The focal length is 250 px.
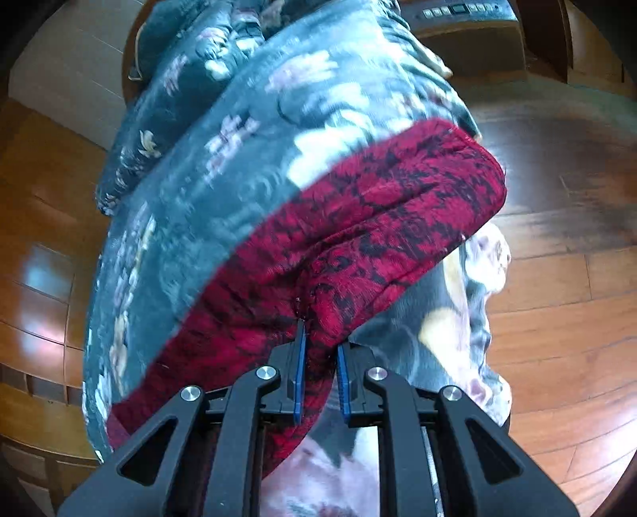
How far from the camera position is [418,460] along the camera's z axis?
0.039 meters

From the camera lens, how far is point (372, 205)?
12.6 cm

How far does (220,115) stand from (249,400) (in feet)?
1.359

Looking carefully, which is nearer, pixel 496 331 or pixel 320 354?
pixel 320 354

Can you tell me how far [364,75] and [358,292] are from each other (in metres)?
0.238

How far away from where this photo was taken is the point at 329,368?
0.098 metres

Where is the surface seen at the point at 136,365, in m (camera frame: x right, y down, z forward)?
(-0.251, 0.138, 0.248)

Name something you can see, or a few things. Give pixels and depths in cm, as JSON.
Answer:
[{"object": "sleeve", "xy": [358, 223], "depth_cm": 12.8}]

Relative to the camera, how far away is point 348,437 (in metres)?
0.116

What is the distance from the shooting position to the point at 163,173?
0.501 metres

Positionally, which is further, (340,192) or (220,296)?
(220,296)

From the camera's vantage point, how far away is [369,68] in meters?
0.203

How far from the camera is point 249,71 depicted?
35.6cm

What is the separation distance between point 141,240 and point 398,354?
49.6 centimetres

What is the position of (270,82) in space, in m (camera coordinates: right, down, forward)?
(-0.068, -0.263, 0.272)

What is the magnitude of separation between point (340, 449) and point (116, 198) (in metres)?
1.266

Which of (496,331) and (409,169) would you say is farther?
(496,331)

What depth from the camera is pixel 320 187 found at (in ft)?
0.478
